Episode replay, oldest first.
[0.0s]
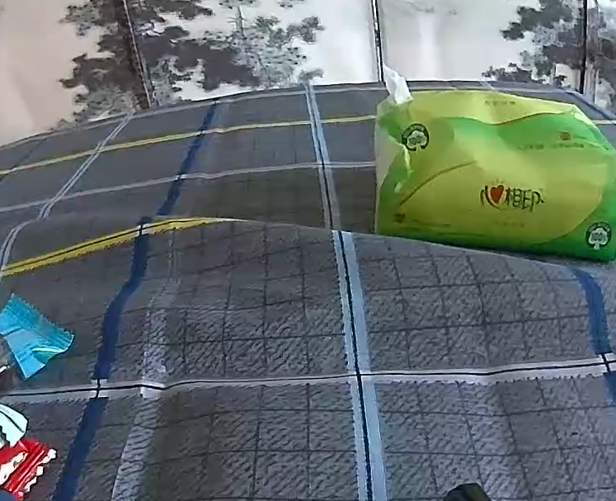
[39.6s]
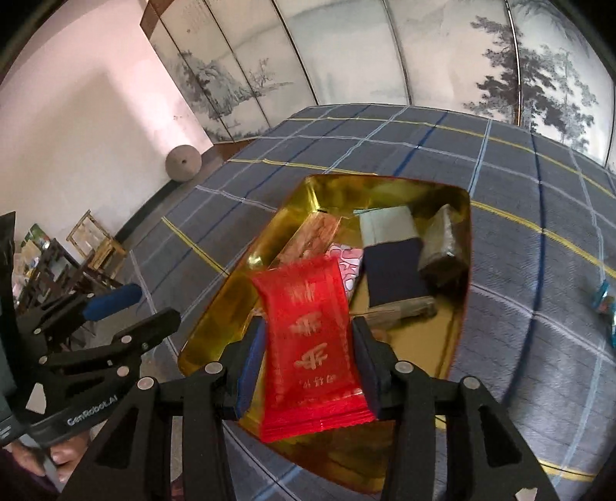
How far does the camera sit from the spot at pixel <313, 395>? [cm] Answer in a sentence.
The spot at pixel <313, 395> sits 9.7 centimeters from the camera.

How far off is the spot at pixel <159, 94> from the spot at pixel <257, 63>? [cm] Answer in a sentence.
From the spot at pixel <257, 63> to the spot at pixel <159, 94> it is 168.7 centimeters.

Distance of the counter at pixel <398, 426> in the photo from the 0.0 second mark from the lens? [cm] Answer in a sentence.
The counter at pixel <398, 426> in the photo from the 0.0 second mark lies at roughly 18.3 centimeters from the camera.

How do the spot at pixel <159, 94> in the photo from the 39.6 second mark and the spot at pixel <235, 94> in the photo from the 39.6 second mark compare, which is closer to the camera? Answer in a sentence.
Looking at the spot at pixel <159, 94> in the photo from the 39.6 second mark and the spot at pixel <235, 94> in the photo from the 39.6 second mark, the camera sits closer to the spot at pixel <235, 94> in the photo from the 39.6 second mark.

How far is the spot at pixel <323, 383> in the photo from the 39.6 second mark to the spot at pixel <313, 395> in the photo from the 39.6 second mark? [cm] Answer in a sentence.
A straight line from the spot at pixel <323, 383> in the photo from the 39.6 second mark to the spot at pixel <313, 395> in the photo from the 39.6 second mark would be 0.7 centimeters long.

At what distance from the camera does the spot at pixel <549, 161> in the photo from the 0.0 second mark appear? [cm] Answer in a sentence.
The spot at pixel <549, 161> in the photo from the 0.0 second mark sits 25.9 centimeters from the camera.

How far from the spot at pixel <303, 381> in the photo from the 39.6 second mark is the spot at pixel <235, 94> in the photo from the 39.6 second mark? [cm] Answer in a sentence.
The straight-line distance between the spot at pixel <235, 94> in the photo from the 39.6 second mark and the spot at pixel <303, 381> in the photo from the 39.6 second mark is 183.2 centimeters.

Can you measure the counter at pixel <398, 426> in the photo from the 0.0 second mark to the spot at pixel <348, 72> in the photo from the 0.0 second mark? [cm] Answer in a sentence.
Taking depth into account, the counter at pixel <398, 426> in the photo from the 0.0 second mark and the spot at pixel <348, 72> in the photo from the 0.0 second mark are 101.5 centimeters apart.

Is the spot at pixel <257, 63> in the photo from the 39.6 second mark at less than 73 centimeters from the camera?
No.

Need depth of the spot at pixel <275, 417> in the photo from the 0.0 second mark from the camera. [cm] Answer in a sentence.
The camera sees the spot at pixel <275, 417> in the photo from the 0.0 second mark at a depth of 19.2 centimeters.

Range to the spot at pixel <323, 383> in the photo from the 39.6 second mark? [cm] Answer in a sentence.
The spot at pixel <323, 383> in the photo from the 39.6 second mark lies at roughly 9.9 centimeters from the camera.

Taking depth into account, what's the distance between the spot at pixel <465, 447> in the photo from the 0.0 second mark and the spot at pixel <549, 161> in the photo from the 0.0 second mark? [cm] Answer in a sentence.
From the spot at pixel <465, 447> in the photo from the 0.0 second mark to the spot at pixel <549, 161> in the photo from the 0.0 second mark it is 16.6 centimeters.

